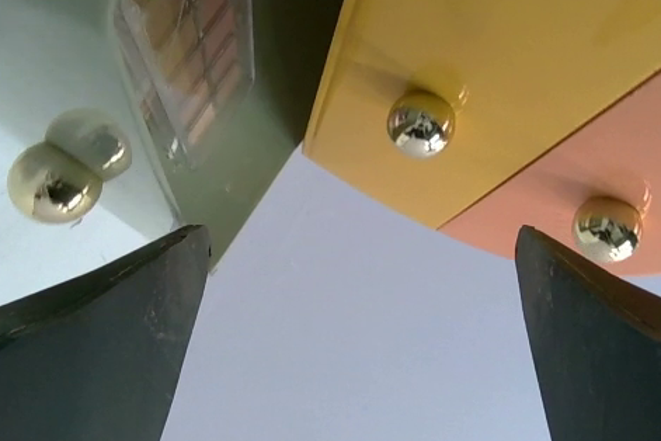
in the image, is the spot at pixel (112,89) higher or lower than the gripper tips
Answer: Higher.
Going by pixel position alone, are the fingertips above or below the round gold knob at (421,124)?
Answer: Below.
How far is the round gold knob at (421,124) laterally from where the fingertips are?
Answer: 1.8 centimeters to the right.
